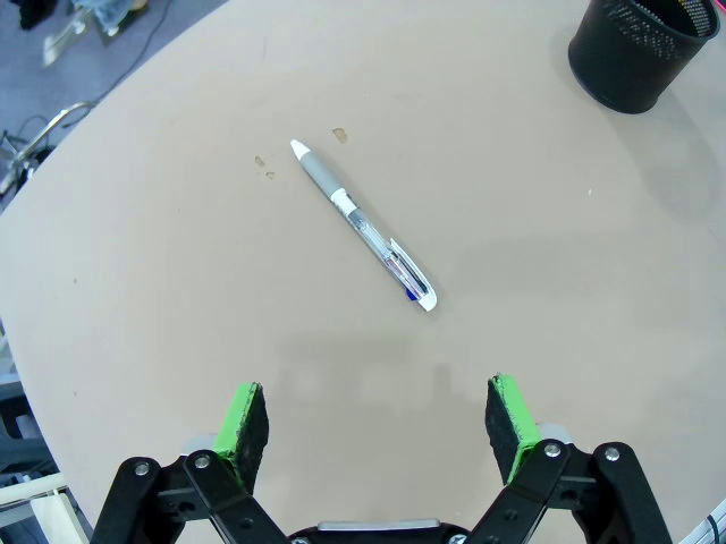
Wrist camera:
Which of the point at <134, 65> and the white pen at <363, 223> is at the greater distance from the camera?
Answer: point at <134, 65>
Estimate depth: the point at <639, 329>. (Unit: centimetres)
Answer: 22.0
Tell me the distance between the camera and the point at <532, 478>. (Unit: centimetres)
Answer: 8.2
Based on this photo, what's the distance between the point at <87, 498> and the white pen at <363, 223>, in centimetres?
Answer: 32.9
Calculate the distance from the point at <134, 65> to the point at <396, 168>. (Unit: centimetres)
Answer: 169.1
